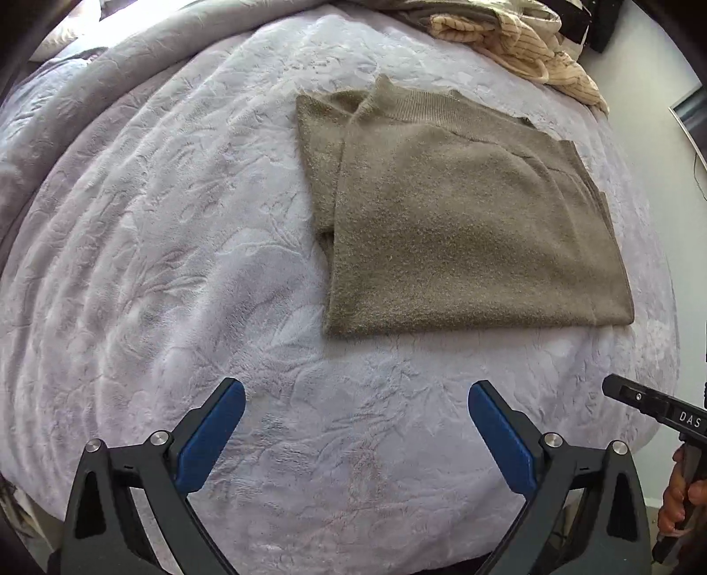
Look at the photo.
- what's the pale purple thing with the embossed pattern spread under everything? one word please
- blanket
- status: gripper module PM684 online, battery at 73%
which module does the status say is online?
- module PM684
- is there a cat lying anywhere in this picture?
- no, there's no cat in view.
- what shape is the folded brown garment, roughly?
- it's roughly a four-sided shape, wider at the bottom than at the top.
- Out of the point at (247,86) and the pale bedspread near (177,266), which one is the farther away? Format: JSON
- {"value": "point at (247,86)"}
